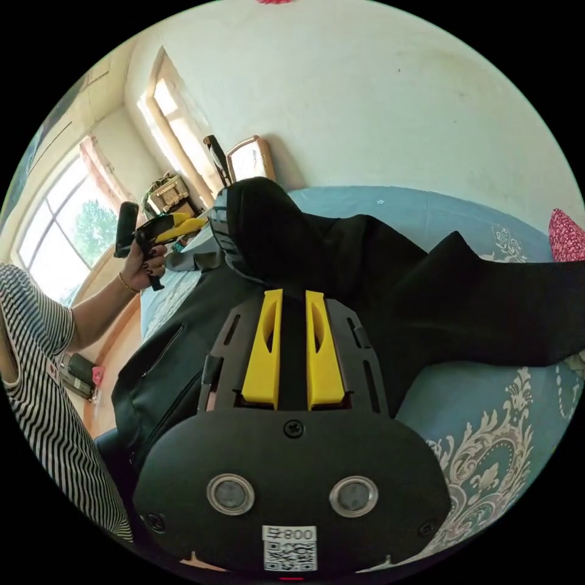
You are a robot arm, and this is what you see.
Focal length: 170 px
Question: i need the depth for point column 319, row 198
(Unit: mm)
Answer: 562 millimetres.

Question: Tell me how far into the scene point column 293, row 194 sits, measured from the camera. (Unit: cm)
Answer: Estimated at 68.8 centimetres.

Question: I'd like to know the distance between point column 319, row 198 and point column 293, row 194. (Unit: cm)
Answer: It comes to 18.8 centimetres.

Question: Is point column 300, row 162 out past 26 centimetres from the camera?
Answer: yes

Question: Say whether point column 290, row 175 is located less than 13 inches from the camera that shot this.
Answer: no

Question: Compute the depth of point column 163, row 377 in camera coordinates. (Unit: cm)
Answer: Somewhere near 26.8 centimetres.

